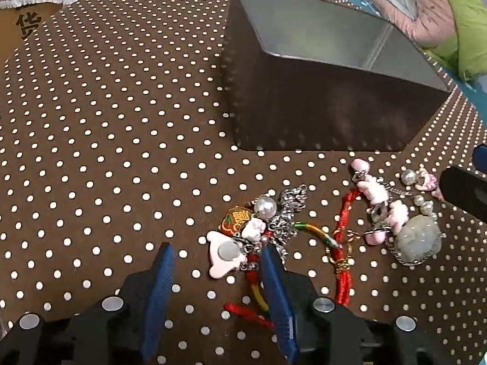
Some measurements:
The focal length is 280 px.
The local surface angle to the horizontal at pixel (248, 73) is 87°.
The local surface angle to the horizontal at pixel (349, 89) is 90°.
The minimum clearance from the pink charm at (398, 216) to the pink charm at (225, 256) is 9.1 cm.
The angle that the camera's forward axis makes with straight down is 34°.
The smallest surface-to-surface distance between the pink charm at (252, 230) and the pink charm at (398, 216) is 8.1 cm.
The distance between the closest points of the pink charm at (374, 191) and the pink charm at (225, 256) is 8.4 cm.
